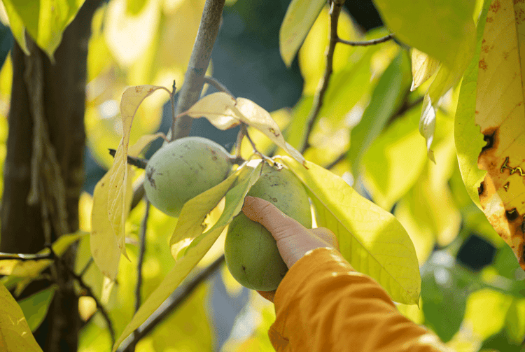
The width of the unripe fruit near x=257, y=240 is 7 centimeters.
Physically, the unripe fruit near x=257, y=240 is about 11 centimeters in length.
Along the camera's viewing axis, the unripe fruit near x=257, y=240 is 39 centimeters out.
